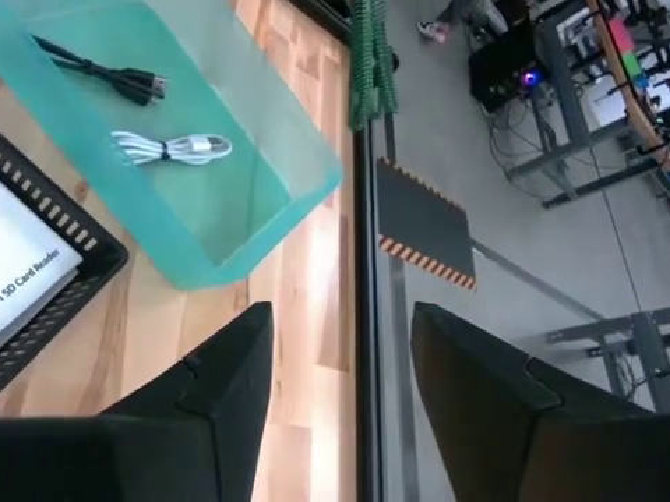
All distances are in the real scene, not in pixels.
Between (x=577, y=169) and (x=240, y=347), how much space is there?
175.01 inches

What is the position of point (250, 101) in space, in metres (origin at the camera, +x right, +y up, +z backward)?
(-0.081, 0.143, -0.428)

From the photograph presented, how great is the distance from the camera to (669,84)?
3457 millimetres

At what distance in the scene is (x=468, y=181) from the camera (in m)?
2.97

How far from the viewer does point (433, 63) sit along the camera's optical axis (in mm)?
3262

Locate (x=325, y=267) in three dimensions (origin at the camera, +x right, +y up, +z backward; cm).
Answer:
(-1.0, -1.6, -46.4)

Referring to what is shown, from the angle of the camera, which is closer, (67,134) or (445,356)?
(445,356)

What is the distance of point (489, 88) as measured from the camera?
11.580 ft

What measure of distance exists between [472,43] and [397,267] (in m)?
2.81

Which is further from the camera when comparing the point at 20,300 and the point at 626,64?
the point at 626,64

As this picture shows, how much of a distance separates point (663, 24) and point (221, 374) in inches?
185.79

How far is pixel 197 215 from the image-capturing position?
37.4 centimetres

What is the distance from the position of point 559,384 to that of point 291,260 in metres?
0.37

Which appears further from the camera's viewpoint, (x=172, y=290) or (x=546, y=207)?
(x=546, y=207)

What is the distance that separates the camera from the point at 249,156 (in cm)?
43.8

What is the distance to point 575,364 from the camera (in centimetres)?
307.1

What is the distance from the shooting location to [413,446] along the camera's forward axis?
1.77m
